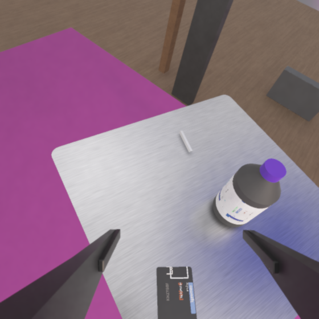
**How far to the left or right of where the gripper is pointing is the driver bit near (186, 141)? Measure in cm.**
Right by 3.5 cm

**How far to the left or right of where the gripper is pointing is the bottle near (249, 192)? Measure in cm.**
Right by 10.8 cm

**Does the robot need to move its hand up or down, as its camera sees things, to point at the card near (175, 293)?**
Down

**how much further forward from fingertips to the bottle near (249, 192)
Measure in cm.**
Approx. 19.2 cm

**Project the fingertip-to-card near (175, 293) vector onto the approach axis: how long is it? Measure in cm.**
Approx. 18.9 cm

